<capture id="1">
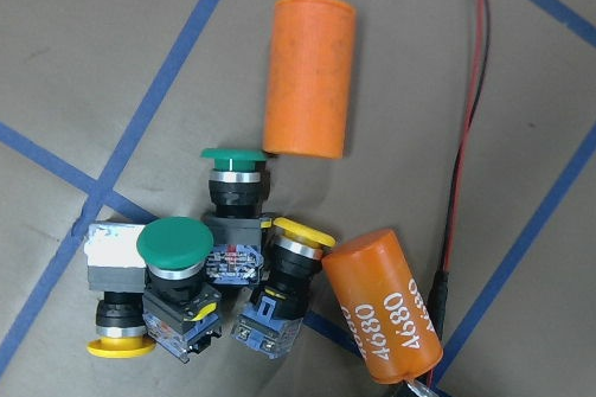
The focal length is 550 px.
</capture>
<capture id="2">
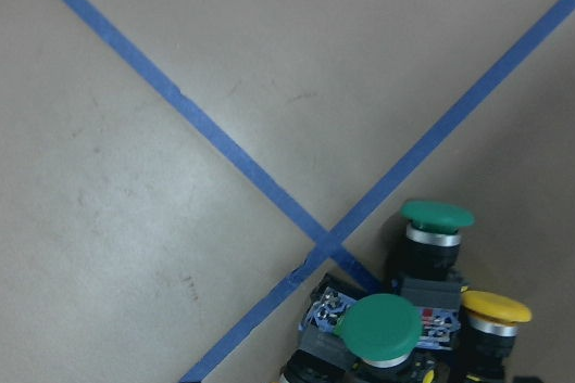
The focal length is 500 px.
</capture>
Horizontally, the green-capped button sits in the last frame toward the right.
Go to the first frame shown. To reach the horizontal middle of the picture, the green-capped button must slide right.
